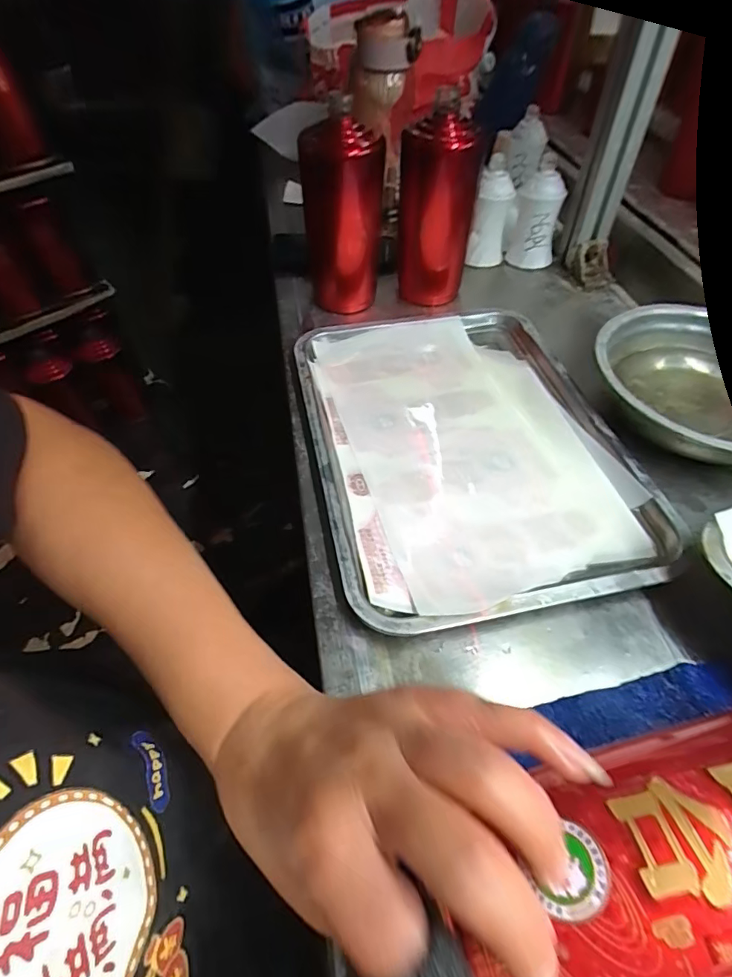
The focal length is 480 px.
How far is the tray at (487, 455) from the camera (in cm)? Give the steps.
Edge pixels: (344, 595), (683, 524)
Physical span ≈ 30.9 cm
Span in the image = sqrt((683 - 344)^2 + (595 - 524)^2) = 346 px
Depth = focal length * physical span / span in the image = 480 * 30.9 / 346 = 42.9 cm
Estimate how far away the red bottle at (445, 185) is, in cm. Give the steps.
Edge pixels: (444, 89), (437, 307)
Physical span ≈ 24.3 cm
Span in the image = sqrt((444 - 437)^2 + (307 - 89)^2) = 218 px
Depth = focal length * physical span / span in the image = 480 * 24.3 / 218 = 53.5 cm
